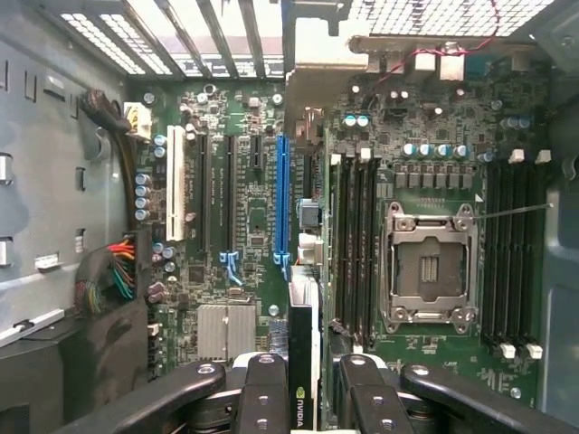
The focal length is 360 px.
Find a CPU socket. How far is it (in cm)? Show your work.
Location: (429, 252)
Endpoints: (427, 323), (430, 215)
Size in pixels = √((430 − 427)² + (323 − 215)²) = 108 px
Real size ≈ 8.4 cm
Depth = focal length × real size / size in pixels = 360 × 8.4 / 108 = 28.0 cm
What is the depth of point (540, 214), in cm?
27.7
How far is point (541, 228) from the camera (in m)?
0.28
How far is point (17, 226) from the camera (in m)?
0.17
